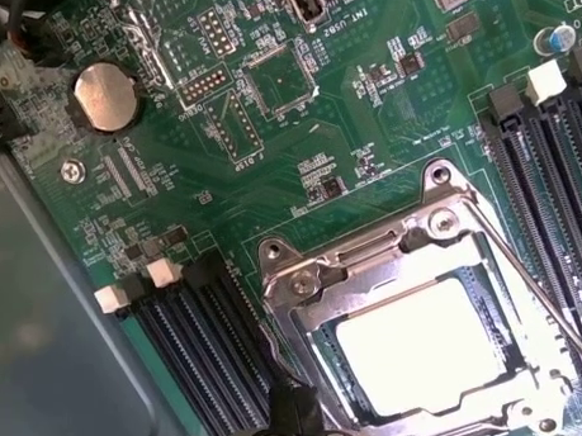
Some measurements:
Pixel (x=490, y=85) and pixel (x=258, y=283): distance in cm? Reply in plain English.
Somewhere around 9.1 centimetres.
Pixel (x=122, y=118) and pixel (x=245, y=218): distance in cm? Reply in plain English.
Somewhere around 4.9 centimetres.
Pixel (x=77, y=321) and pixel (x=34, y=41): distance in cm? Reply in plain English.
Somewhere around 8.7 centimetres.
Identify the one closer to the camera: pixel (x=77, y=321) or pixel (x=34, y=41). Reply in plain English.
Pixel (x=34, y=41).
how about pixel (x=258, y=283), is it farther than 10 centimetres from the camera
yes
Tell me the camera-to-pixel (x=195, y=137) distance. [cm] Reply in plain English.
Pixel (x=195, y=137) sits about 15.5 centimetres away.
